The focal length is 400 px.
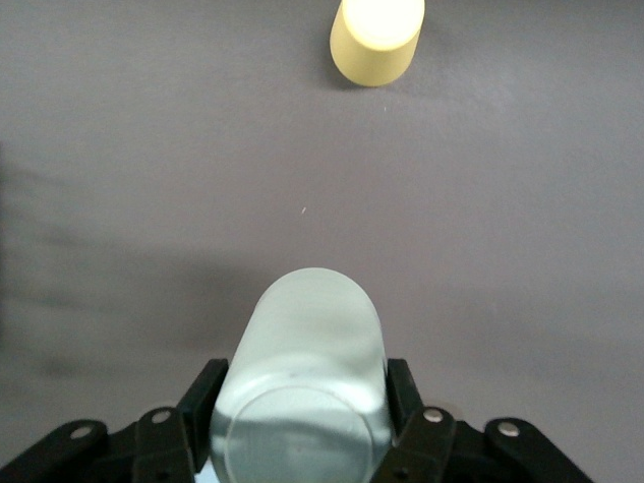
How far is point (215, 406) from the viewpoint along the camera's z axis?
127 millimetres

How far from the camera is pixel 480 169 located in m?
0.37

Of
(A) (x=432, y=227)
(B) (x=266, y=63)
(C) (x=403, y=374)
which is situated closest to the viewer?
(C) (x=403, y=374)

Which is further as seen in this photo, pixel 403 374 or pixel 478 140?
pixel 478 140

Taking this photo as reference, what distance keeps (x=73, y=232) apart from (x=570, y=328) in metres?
0.52

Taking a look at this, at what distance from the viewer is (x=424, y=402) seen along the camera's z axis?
1.385 feet

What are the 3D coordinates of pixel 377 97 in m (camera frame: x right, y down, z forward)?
(0.052, -0.133, 0.362)

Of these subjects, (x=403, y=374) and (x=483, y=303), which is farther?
(x=483, y=303)

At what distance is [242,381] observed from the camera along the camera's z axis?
0.12 meters

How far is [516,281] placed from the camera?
0.39m

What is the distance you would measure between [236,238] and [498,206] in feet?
0.84

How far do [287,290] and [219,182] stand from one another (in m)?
0.22

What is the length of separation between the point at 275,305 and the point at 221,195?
9.01 inches

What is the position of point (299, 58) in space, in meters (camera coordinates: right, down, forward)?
(-0.020, -0.167, 0.358)

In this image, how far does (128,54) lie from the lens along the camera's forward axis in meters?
0.36

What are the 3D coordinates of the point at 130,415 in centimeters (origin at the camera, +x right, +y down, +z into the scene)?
(-21.3, 19.3, 43.5)

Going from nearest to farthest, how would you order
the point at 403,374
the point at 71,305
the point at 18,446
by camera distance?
the point at 403,374 → the point at 71,305 → the point at 18,446

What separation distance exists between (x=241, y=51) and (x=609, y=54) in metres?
0.33

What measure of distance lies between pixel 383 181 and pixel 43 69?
334 mm

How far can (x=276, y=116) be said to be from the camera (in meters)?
0.37

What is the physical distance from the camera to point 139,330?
0.41 metres

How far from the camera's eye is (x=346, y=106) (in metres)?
0.36
